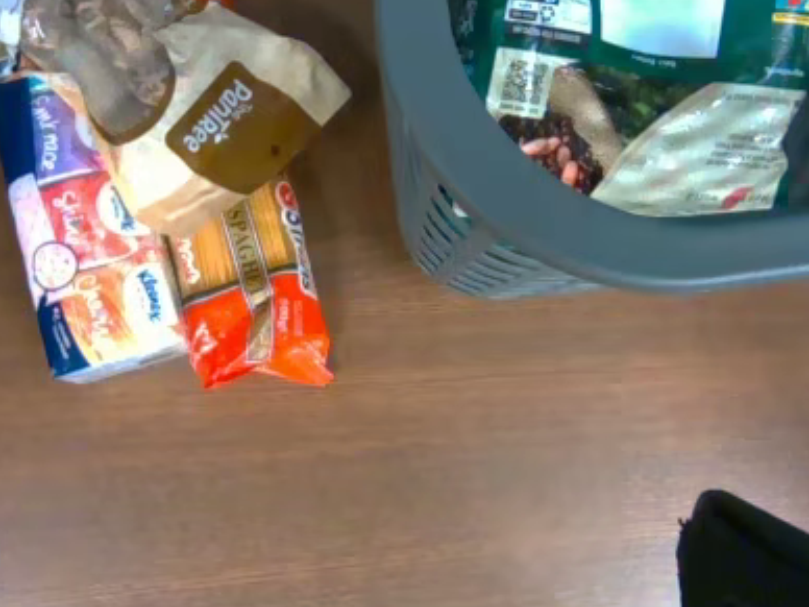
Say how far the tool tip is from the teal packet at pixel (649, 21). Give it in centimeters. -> 33.2
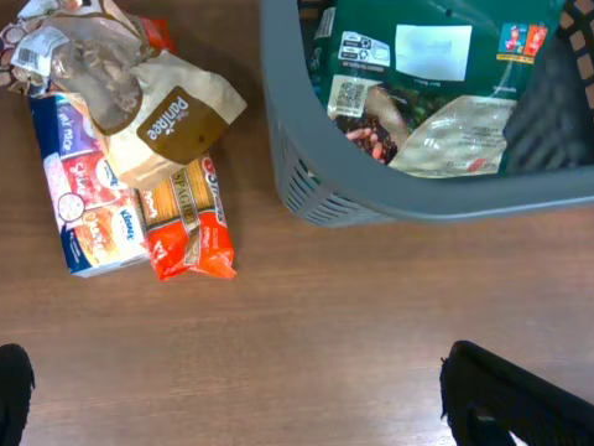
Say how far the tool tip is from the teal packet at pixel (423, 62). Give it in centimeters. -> 33.2
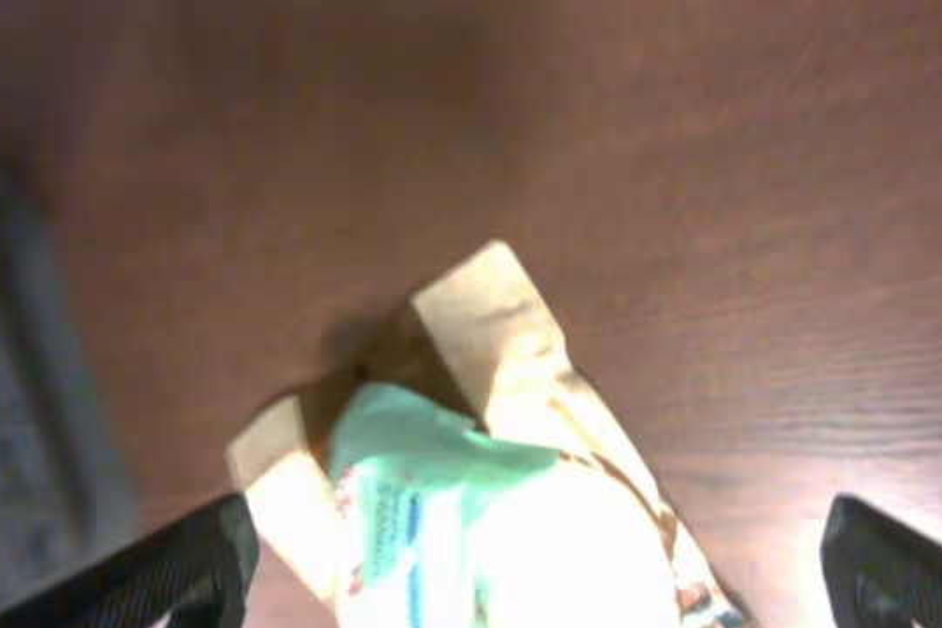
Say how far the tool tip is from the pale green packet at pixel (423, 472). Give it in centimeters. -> 8.5
